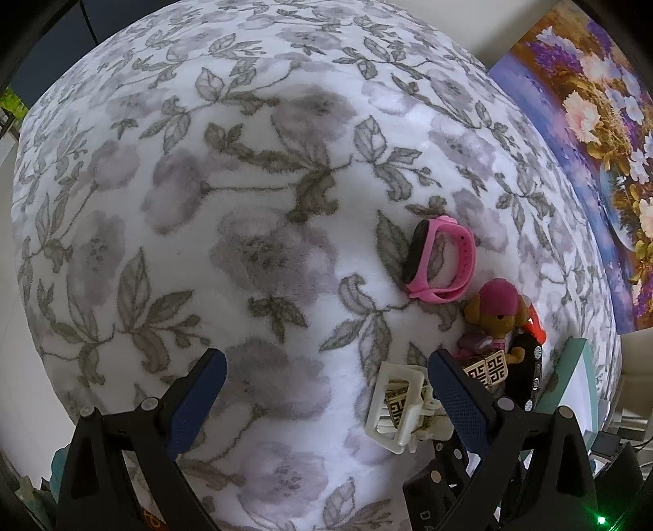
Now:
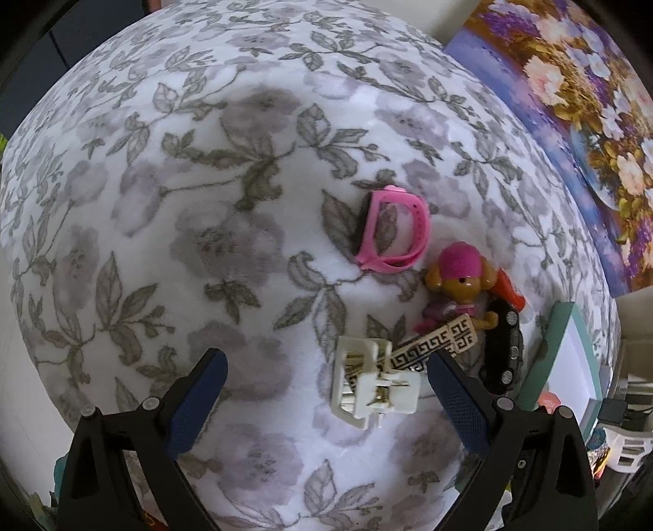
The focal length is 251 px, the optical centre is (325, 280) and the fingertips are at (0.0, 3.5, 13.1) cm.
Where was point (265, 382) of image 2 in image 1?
[303, 403]
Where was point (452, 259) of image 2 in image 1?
[492, 295]
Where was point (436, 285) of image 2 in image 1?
[475, 319]
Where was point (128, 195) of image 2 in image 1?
[163, 186]
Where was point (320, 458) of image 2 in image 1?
[346, 475]
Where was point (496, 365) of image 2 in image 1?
[517, 395]
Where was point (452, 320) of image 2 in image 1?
[489, 355]
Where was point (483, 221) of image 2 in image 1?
[518, 256]
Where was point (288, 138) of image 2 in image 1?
[345, 149]
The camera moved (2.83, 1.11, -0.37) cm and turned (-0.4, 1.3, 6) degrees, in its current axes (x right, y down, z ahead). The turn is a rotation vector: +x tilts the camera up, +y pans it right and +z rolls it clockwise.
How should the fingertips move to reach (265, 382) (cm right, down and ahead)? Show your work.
In image 1: (303, 403)
Lens distortion: too large to triangulate
Estimated depth ≈ 14.1 cm
Right of the camera ≈ -3.6 cm
Down from the camera ≈ 6.2 cm
From the fingertips = (right, down, depth) - fingertips = (-3.6, 6.2, 14.1) - (0.0, 3.5, 13.1) = (-3.6, 2.7, 1.0) cm
Would the fingertips close on that exact spot? no
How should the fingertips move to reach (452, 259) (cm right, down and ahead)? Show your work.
In image 1: (492, 295)
Lens distortion: too large to triangulate
Estimated depth ≈ 14.7 cm
Right of the camera ≈ 8.2 cm
Down from the camera ≈ -1.4 cm
From the fingertips = (right, down, depth) - fingertips = (8.2, -1.4, 14.7) - (0.0, 3.5, 13.1) = (8.2, -4.9, 1.6) cm
Would the fingertips close on that exact spot? no
